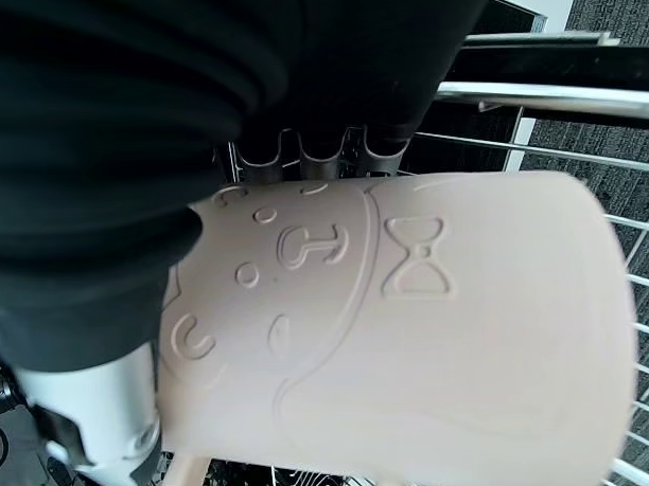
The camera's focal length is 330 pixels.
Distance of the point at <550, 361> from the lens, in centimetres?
7.1 cm
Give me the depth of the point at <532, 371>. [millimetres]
71 mm
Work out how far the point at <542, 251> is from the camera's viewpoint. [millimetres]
79 mm
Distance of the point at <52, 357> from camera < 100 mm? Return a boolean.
True
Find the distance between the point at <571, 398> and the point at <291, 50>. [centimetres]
8.7 cm
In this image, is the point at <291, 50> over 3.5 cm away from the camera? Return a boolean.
True
